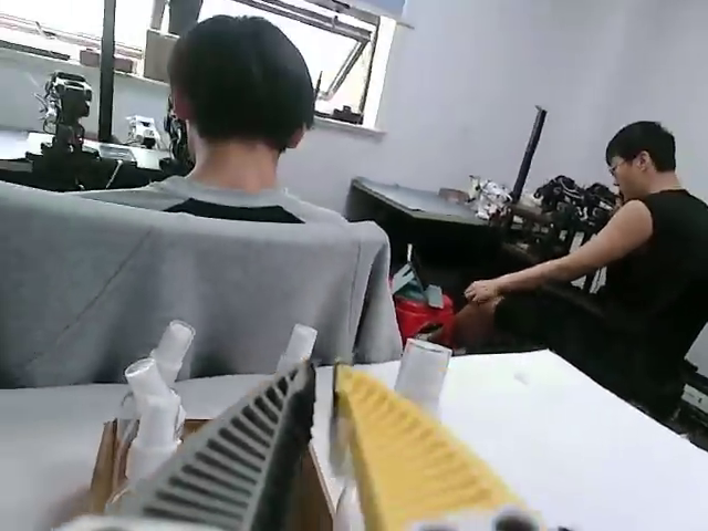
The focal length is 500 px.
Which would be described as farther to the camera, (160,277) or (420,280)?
(420,280)

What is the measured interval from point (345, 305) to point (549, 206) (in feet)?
5.426

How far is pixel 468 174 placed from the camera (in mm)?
2738

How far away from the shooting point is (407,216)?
223.5cm

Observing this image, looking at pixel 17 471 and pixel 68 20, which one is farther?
pixel 68 20

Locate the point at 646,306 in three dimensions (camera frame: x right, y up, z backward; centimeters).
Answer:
(83.0, -11.3, -143.0)

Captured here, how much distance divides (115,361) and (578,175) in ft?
9.931

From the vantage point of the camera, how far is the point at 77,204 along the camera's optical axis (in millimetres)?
451

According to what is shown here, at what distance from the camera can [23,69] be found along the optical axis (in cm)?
184.3

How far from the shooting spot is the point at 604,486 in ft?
1.678

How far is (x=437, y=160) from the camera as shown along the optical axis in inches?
103.81

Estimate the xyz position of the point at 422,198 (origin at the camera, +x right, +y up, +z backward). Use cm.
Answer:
(32.5, 33.4, -242.4)

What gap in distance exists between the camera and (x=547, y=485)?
49.8 cm

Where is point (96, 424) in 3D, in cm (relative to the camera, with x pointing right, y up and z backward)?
(-23.7, -14.4, -46.1)

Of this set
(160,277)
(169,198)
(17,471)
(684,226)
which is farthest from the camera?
(684,226)

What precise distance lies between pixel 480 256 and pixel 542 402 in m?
1.755

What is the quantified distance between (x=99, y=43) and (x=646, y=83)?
2.618 metres

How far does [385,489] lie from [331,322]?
0.527m

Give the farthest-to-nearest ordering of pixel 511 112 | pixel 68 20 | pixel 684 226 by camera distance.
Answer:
pixel 511 112, pixel 68 20, pixel 684 226

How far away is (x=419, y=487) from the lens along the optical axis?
8.5 centimetres

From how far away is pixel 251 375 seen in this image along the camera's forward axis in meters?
0.583

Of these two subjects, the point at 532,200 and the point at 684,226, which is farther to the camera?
the point at 532,200

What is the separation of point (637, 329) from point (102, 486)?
57.84 inches
